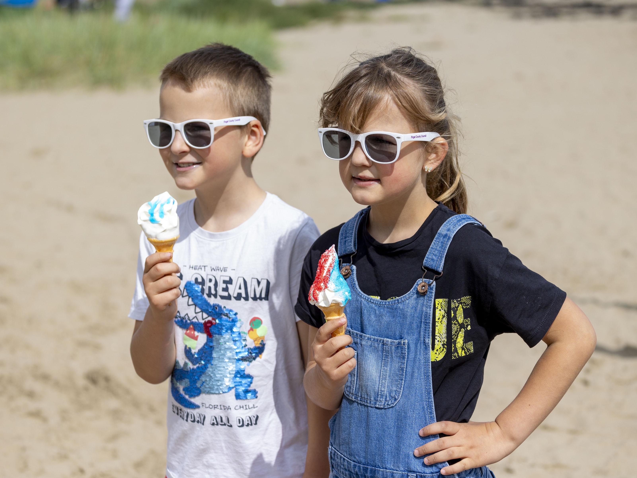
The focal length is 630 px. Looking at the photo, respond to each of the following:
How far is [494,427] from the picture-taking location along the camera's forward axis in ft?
5.95

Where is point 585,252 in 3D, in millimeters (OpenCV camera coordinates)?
(2759, 141, 6567)

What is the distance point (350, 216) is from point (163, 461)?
370 centimetres

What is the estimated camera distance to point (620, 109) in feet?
33.5

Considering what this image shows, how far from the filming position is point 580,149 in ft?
29.3

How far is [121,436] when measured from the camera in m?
4.20

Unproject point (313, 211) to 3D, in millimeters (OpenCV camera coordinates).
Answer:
(-59, -322, 7242)

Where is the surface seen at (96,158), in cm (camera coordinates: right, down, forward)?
(-310, -112, 873)

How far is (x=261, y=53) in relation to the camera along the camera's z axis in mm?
12388

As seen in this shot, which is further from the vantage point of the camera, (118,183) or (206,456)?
(118,183)

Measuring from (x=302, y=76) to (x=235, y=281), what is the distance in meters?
10.7

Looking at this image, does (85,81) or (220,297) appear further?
(85,81)

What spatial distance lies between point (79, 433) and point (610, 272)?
4985 mm

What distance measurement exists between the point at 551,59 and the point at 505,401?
33.2 feet

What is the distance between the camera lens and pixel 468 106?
10163mm

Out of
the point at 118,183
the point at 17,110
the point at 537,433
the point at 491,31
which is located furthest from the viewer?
the point at 491,31

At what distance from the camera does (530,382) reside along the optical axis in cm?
181

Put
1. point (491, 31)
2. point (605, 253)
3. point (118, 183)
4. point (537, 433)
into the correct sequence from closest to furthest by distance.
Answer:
point (537, 433), point (605, 253), point (118, 183), point (491, 31)

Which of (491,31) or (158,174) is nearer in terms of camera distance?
(158,174)

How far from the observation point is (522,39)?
49.5ft

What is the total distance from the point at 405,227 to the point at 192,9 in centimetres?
1753

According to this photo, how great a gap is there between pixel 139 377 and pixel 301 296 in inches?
124

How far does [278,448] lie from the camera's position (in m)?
2.22
